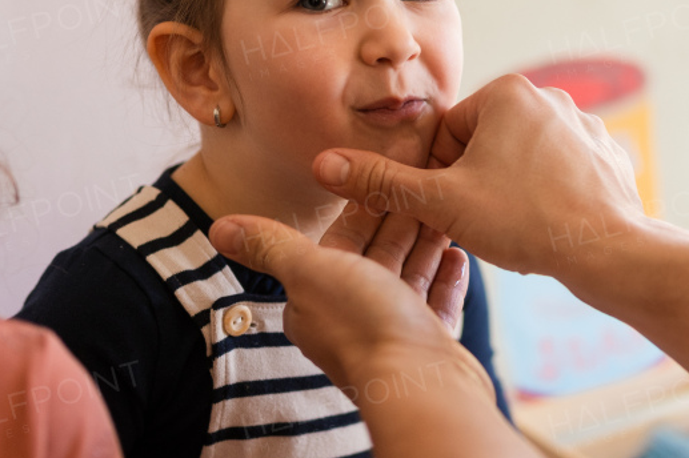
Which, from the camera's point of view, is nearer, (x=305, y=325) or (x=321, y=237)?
(x=305, y=325)

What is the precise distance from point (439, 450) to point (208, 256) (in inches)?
9.5

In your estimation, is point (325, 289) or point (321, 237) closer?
point (325, 289)

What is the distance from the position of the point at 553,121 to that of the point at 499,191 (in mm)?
57

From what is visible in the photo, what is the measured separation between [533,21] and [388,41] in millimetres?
431

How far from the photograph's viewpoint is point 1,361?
0.53m

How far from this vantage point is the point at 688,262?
59 centimetres

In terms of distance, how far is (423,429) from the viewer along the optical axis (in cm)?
47

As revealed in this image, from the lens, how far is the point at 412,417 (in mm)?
471

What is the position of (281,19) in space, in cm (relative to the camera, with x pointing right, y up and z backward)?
(-4, 12, -64)

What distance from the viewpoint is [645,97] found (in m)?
1.15

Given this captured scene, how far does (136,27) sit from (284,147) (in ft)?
0.37

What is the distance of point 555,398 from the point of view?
3.91 ft

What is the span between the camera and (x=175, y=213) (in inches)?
25.9

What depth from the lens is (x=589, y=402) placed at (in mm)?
1202

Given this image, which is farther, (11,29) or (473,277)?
(473,277)

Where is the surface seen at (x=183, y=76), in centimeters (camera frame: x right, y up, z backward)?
(-9, 9, -68)

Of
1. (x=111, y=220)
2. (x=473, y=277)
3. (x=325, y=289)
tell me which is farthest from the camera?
(x=473, y=277)

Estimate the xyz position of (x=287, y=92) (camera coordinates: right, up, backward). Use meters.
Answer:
(-0.03, 0.08, -0.65)

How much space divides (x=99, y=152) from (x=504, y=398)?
0.44 meters

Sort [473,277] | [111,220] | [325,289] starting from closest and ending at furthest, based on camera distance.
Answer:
[325,289], [111,220], [473,277]

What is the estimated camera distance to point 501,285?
1130 millimetres

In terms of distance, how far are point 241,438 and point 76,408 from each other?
13 cm
